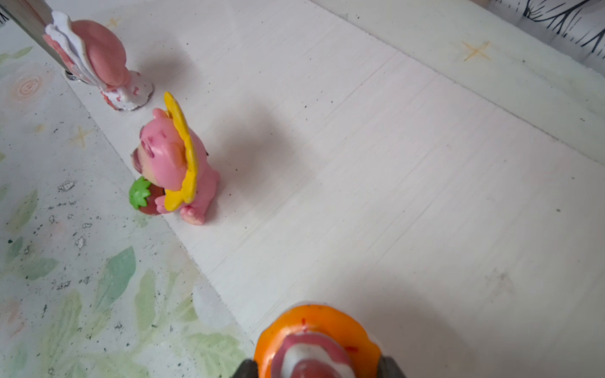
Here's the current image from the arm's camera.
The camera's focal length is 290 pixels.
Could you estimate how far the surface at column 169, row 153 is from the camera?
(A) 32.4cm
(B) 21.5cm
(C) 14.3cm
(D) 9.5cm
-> (C)
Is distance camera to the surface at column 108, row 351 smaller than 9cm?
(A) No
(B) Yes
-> (A)
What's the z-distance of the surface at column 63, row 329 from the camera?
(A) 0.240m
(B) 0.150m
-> (A)
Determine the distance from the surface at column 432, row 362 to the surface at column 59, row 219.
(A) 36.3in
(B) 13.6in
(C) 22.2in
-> (B)
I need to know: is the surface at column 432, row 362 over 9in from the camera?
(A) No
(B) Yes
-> (A)
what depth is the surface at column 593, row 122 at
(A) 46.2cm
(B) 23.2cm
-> (B)
